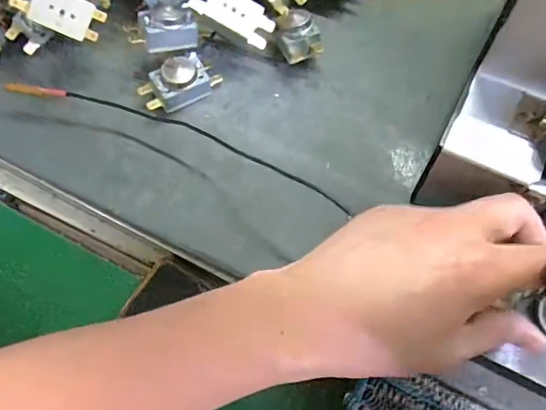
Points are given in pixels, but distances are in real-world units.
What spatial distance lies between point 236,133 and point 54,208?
152 mm

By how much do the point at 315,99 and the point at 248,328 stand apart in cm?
19.9

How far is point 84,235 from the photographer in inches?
14.31

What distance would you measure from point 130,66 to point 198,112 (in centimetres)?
7.5

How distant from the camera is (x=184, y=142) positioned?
0.348 metres

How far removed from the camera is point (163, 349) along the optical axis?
8.88 inches

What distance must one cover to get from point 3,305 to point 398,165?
0.306 m

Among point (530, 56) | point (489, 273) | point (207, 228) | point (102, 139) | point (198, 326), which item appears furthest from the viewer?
point (102, 139)

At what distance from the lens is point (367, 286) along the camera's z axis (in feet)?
0.678

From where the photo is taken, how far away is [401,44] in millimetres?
371

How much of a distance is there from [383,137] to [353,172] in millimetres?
34

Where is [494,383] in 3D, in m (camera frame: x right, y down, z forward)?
(0.128, 0.103, 0.281)

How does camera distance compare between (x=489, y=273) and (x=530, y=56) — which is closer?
(x=489, y=273)

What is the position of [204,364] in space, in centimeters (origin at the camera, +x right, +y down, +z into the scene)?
(-3.1, 7.2, 21.9)

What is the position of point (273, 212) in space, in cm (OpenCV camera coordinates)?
(0.0, 0.5, 32.0)

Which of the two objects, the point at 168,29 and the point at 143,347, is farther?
the point at 168,29

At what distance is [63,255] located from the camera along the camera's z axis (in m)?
0.363

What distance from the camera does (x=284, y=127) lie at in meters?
0.351

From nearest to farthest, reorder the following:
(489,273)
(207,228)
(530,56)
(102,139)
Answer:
1. (489,273)
2. (530,56)
3. (207,228)
4. (102,139)

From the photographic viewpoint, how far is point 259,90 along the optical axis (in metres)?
0.363

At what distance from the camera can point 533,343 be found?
0.780ft

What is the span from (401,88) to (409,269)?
0.192 metres

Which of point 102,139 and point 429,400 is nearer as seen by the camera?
point 429,400
